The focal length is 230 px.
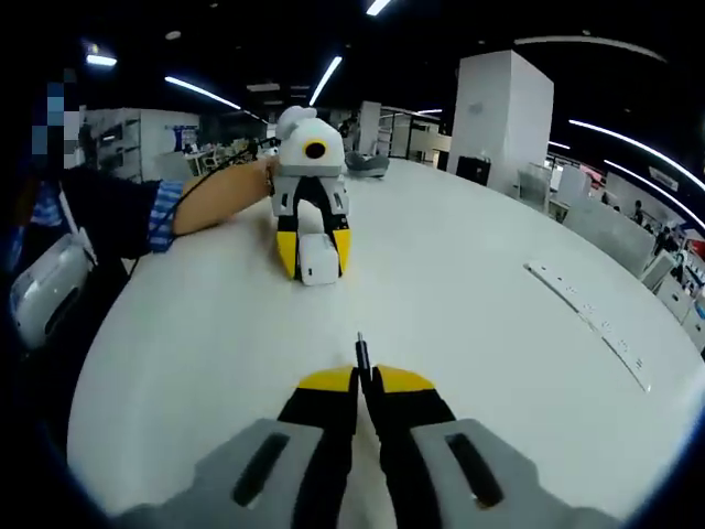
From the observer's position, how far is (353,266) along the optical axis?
0.26 m

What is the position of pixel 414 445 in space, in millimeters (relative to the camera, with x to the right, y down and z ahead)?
(14, 49, 49)

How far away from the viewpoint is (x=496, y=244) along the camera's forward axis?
1.219 ft

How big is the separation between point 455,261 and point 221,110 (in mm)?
7090

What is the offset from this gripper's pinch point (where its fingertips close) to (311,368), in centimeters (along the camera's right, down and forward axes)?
(-4.8, 1.5, 1.7)

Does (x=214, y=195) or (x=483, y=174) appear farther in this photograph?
(x=483, y=174)

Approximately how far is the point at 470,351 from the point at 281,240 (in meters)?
0.20

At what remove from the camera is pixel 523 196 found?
2039mm

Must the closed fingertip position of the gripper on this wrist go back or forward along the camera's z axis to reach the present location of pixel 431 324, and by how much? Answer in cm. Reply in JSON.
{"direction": "forward", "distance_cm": 6.4}

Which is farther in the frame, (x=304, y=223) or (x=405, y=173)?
(x=405, y=173)

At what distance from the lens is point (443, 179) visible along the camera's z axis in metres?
1.04

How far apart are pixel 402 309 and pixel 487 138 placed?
3123mm

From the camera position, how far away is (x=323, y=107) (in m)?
5.39

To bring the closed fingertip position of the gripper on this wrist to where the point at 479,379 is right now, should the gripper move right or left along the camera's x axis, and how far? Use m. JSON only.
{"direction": "right", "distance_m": 0.073}

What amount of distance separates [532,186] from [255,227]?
8.520ft

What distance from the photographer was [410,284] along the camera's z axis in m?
0.24

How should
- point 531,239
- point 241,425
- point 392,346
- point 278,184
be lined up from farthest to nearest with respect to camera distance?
point 531,239 → point 278,184 → point 392,346 → point 241,425

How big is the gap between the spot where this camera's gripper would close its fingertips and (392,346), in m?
0.04

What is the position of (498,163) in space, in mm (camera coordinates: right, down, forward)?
(1611, -1236, 2275)

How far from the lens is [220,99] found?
4.08m

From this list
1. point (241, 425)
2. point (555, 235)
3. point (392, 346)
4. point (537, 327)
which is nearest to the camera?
point (241, 425)

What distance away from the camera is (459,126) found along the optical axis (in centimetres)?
279.1

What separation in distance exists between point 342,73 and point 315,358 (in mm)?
5945

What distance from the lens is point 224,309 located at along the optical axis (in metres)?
0.18

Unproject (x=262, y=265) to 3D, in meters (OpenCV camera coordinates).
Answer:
(-0.117, -0.001, 0.248)

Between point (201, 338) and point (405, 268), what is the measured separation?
8.89 inches

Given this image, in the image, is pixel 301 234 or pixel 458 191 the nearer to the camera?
pixel 301 234
